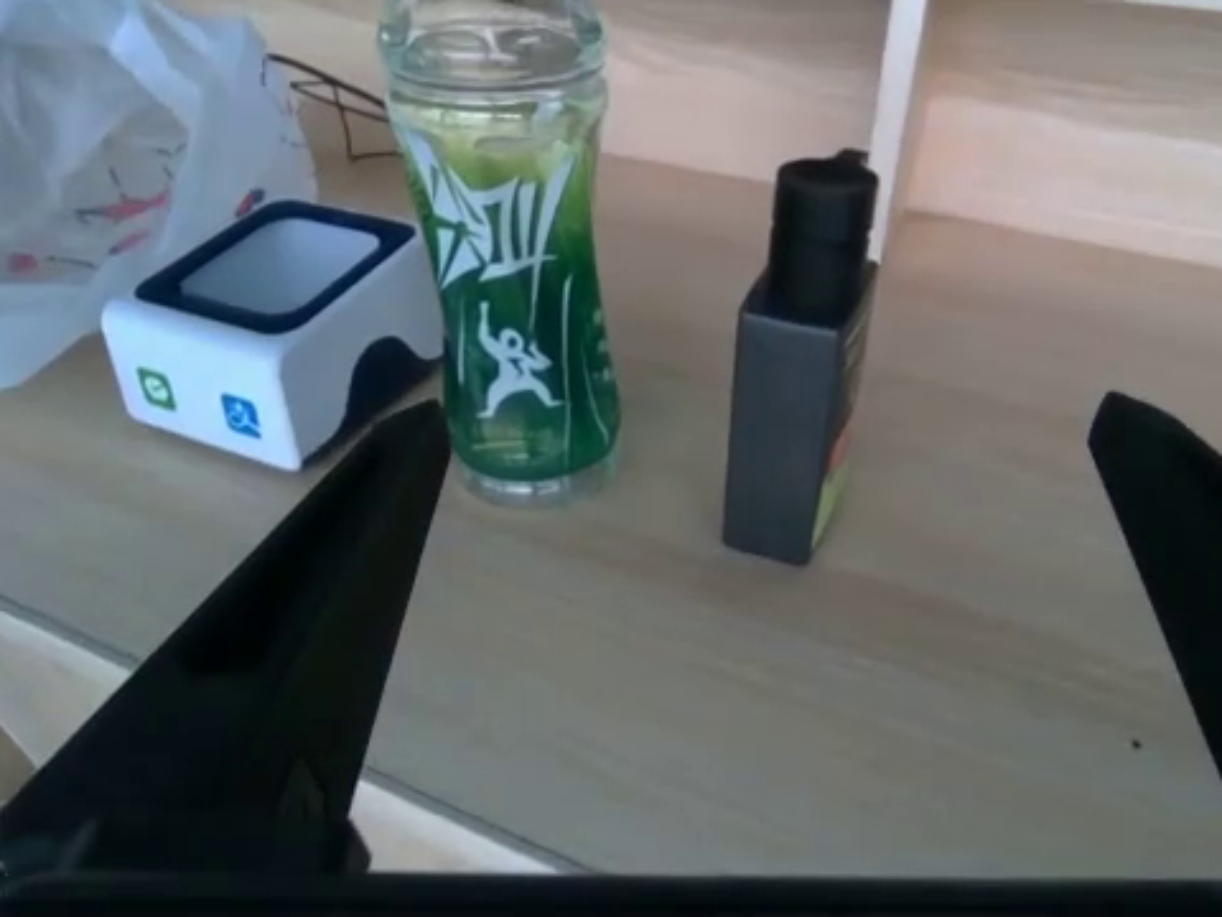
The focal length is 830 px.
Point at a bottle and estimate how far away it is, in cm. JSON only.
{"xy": [805, 309], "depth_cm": 26.7}
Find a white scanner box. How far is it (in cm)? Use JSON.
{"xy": [278, 332], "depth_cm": 32.3}
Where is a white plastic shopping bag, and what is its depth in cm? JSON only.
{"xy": [103, 136], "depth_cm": 52.8}
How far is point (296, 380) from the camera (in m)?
0.324
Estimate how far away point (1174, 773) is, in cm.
26.0
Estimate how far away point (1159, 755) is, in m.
0.264
